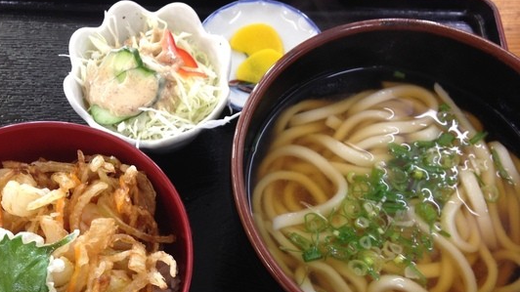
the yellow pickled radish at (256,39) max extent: 39 mm.
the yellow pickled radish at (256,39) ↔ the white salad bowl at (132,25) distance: 92 mm.
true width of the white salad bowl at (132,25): 116 mm.
